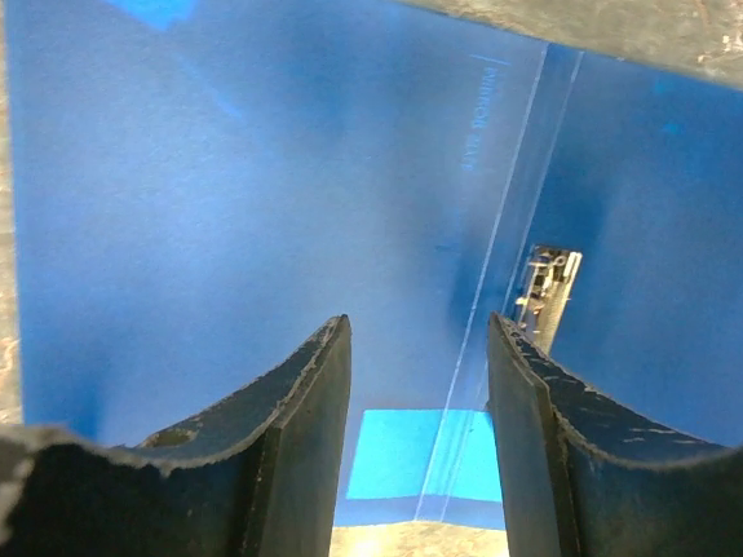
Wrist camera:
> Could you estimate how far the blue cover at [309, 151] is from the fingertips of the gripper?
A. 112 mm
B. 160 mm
B
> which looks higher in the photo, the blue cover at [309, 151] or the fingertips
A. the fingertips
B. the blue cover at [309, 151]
B
